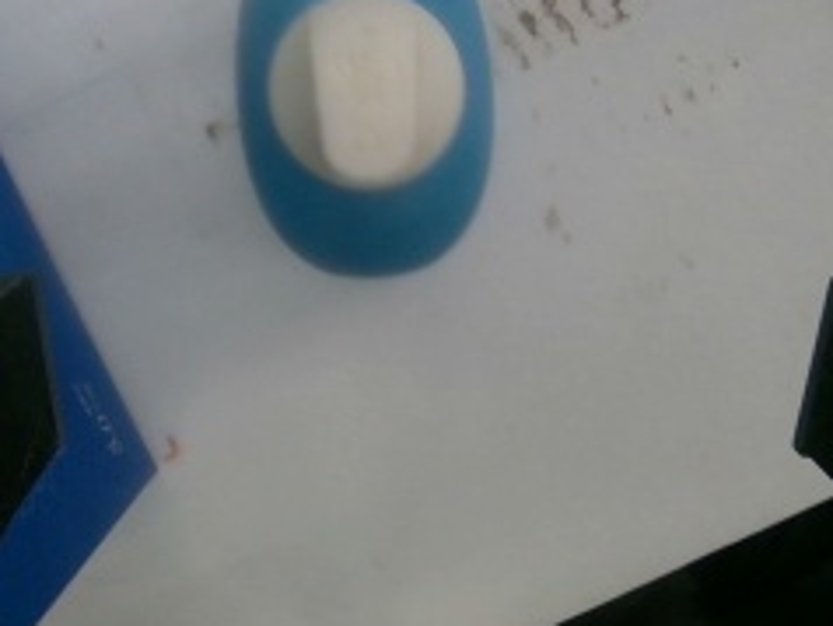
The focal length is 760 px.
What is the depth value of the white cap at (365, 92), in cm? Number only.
11.7
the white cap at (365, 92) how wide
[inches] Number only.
1.2
